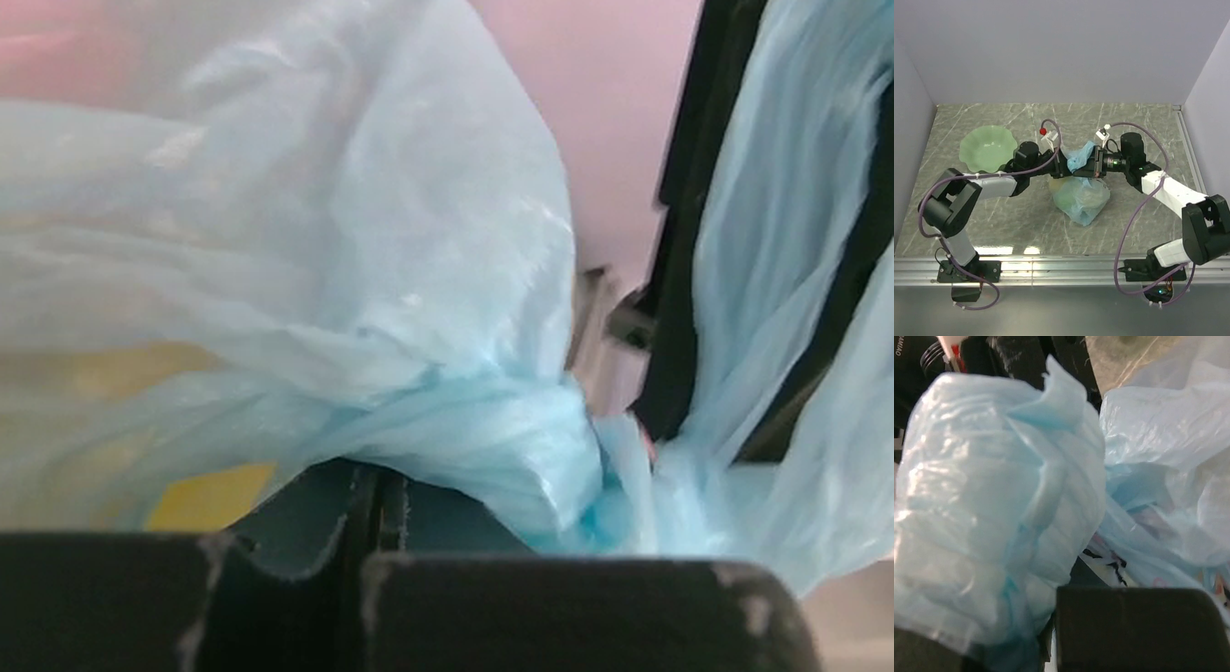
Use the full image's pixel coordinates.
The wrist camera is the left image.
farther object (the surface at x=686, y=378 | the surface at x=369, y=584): surface at x=686, y=378
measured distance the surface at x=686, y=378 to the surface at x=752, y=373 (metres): 0.012
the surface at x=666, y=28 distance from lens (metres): 0.573
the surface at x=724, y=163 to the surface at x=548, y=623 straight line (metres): 0.119
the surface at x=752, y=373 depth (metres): 0.130
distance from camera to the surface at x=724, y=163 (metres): 0.132
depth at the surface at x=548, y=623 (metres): 0.032
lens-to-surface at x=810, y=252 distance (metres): 0.129
